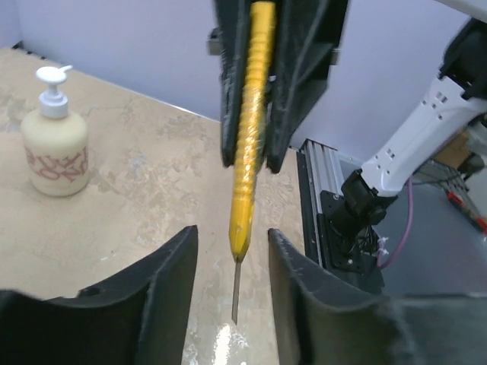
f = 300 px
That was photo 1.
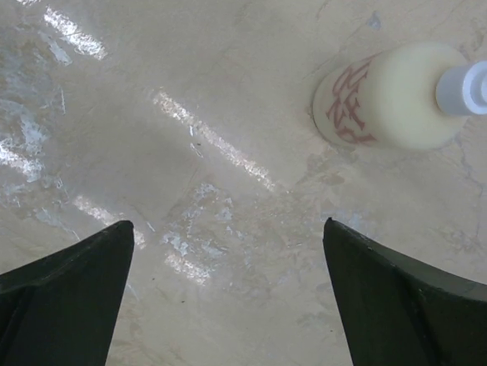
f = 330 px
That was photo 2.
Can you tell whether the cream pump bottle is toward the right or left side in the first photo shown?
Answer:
Left
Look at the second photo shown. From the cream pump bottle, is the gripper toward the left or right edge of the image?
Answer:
Left
